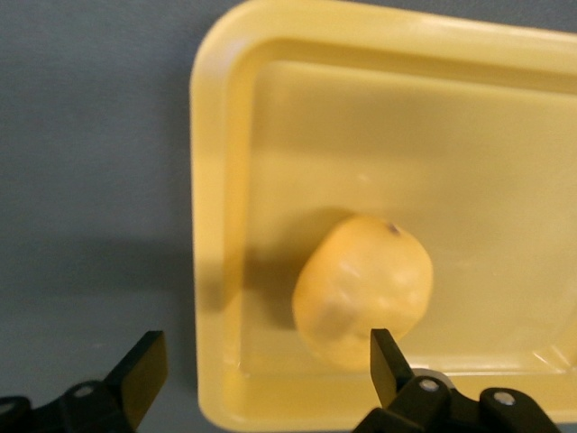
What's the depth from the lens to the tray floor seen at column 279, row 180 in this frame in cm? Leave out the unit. 18.1
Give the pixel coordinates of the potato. column 360, row 290
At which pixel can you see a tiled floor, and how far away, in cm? not found
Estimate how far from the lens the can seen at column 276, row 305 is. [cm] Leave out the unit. not in this picture
